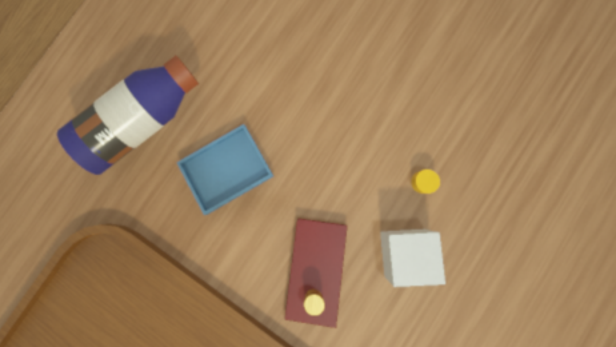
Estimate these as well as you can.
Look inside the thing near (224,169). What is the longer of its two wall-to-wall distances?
6.1cm.
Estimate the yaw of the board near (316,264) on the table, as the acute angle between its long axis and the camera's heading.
8°.
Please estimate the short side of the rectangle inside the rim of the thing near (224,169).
4.6cm.
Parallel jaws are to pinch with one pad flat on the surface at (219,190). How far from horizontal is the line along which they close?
90°.
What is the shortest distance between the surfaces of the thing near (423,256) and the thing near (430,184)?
2.9cm.
